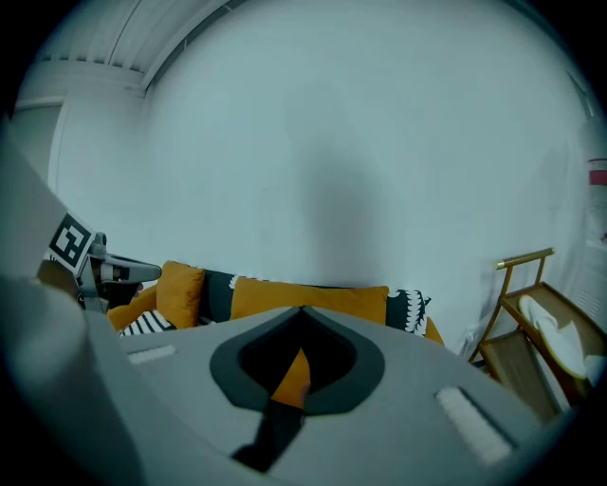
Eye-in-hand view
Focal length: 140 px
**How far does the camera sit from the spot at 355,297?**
Looks like 36.1 centimetres.

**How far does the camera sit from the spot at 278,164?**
Looks like 46.0 centimetres.

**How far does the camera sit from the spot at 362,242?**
Looks like 42.9 centimetres.

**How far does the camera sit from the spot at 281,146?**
Looks like 43.9 centimetres.

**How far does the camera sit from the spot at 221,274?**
Looks like 67.4 centimetres.

